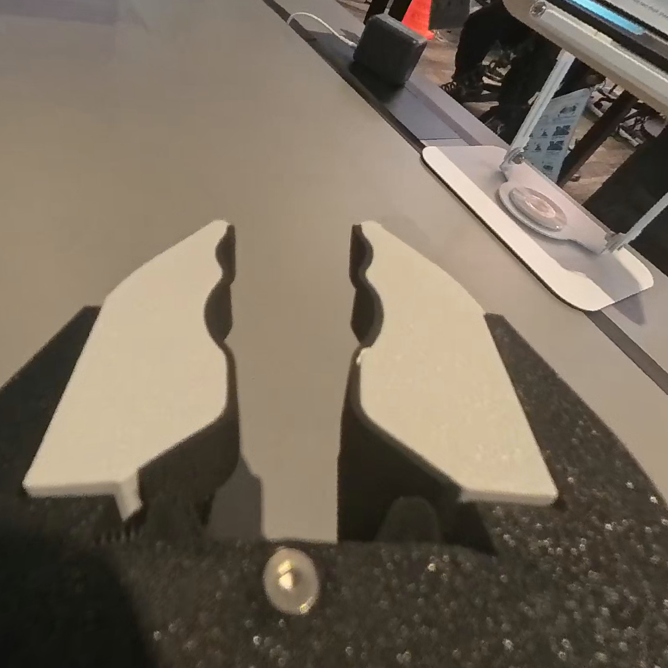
Which has the lower depth value, the white stand at pixel column 580, row 222 or the surface at column 526, row 369?
=> the surface at column 526, row 369
What is the Euclidean distance between the small dark cube at pixel column 391, row 56 and the white stand at pixel column 580, row 222 in mm?
=> 298 mm
dist the surface at column 657, row 300 to the surface at column 526, row 369 in mm?
=> 471 mm
Quick one: depth of the small dark cube at pixel column 391, row 56 in mm?
=> 543 mm
What's the camera-distance offset of the surface at column 657, row 300 beyond the surface at column 369, row 449 in mm?
=> 395 mm
I need to know if the surface at column 14, row 72 is closer than 600 mm to the camera.
=> yes
camera to the surface at column 143, row 322 distance pls
Answer in mm.
=> 87 mm
distance camera the surface at column 442, row 587
Answer in mm.
=> 55 mm
